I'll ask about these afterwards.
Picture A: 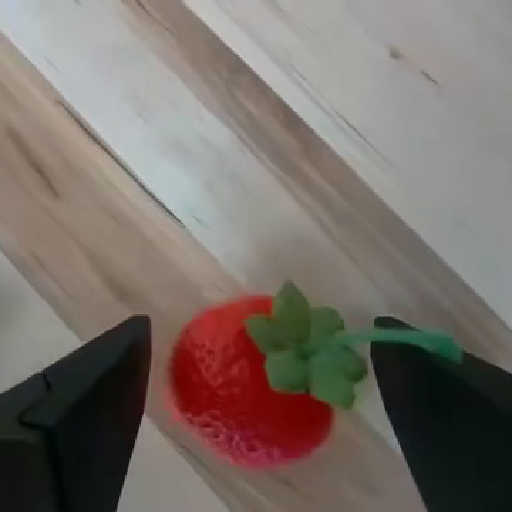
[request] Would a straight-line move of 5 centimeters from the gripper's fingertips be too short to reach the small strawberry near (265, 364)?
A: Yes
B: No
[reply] B
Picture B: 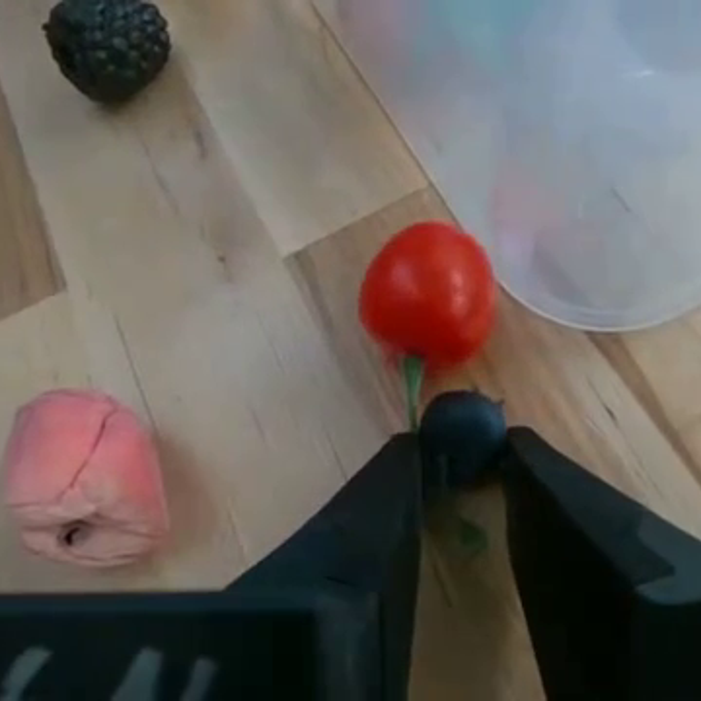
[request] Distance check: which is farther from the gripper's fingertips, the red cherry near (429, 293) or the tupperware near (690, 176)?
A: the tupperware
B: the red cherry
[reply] A
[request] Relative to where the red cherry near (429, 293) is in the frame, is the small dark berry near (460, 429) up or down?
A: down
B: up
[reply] A
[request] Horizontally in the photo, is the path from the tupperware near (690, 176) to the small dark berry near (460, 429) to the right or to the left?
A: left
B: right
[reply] A
